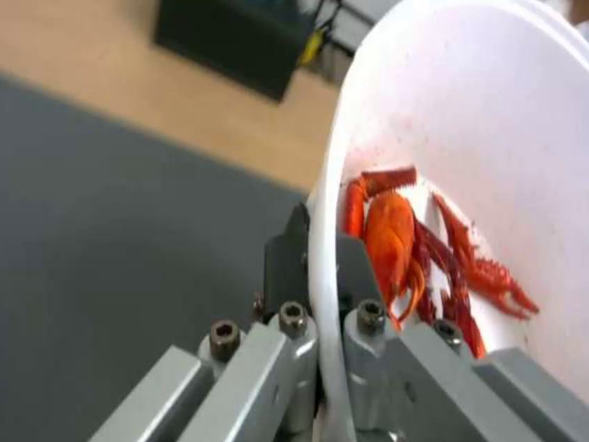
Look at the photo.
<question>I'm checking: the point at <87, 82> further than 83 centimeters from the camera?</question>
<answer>no</answer>
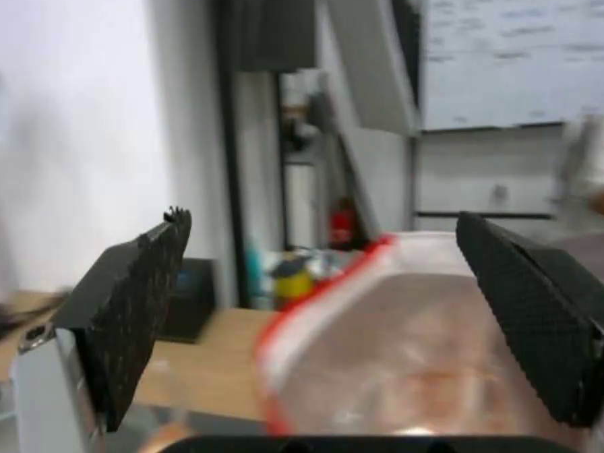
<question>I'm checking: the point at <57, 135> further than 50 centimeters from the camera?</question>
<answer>yes</answer>
